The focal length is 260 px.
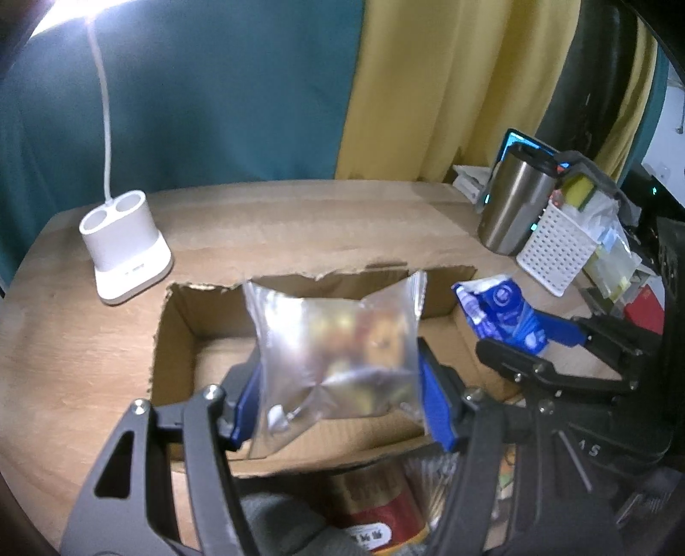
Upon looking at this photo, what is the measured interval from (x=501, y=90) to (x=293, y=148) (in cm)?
43.2

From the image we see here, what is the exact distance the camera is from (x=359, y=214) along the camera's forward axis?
0.373 meters

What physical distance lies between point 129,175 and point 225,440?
18.10 inches

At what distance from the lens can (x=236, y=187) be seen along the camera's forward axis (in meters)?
0.386

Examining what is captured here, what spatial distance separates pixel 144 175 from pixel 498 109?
2.205 ft

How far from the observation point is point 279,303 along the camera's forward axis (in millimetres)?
102

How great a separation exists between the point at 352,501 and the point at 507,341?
14.4cm

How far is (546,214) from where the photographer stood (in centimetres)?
27.3

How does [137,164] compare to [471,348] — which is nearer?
[471,348]

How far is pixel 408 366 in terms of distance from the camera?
0.321 feet

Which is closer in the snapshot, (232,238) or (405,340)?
(405,340)

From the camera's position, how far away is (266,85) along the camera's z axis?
0.912 ft

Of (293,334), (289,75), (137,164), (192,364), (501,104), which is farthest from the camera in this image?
(501,104)

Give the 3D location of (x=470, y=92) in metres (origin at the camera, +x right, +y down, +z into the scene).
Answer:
(0.243, -0.347, 0.357)

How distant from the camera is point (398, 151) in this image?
1.356 ft

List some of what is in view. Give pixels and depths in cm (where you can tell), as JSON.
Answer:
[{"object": "open cardboard box", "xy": [180, 342], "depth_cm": 16.0}, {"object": "clear snack packet", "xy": [338, 355]}]

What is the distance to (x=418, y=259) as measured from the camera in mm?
320

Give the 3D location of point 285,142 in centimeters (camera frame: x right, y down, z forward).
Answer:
(-8.6, -21.0, 36.3)
